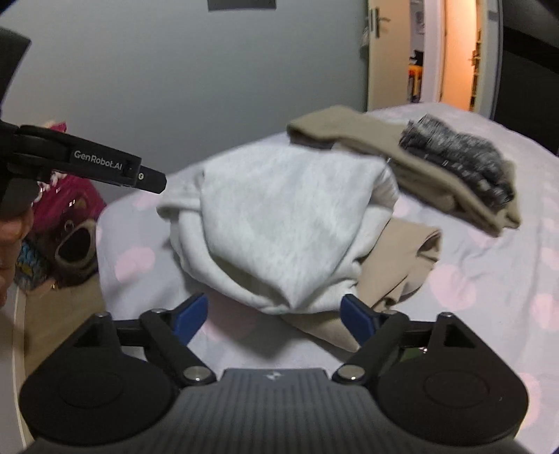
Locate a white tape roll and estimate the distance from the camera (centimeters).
not in this picture

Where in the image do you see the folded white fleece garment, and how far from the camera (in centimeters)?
(283, 224), 20.6 cm

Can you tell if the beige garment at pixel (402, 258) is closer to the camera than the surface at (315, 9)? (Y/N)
Y

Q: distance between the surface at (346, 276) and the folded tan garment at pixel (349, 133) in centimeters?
33.2

